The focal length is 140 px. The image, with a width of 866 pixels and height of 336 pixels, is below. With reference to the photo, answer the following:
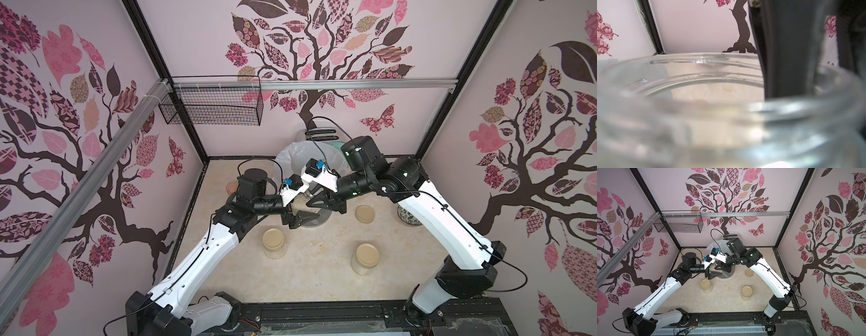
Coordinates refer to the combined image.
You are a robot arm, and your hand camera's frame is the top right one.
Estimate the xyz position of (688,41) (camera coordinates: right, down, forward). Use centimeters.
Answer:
(-25.2, -23.3, 78.6)

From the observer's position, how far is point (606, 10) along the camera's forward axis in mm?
511

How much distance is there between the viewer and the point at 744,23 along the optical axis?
696mm

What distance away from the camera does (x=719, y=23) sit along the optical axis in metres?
0.704

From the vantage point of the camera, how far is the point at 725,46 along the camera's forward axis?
0.778m

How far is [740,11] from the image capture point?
66.4 centimetres

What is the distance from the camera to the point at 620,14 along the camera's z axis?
1.890ft

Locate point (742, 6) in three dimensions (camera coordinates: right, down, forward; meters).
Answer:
(0.046, -0.337, 0.652)

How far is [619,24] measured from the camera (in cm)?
57.3

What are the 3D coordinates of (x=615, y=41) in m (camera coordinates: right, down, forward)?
(-0.518, -0.177, 0.565)

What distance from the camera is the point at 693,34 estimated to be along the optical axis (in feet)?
2.478

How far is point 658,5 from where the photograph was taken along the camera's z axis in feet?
2.223
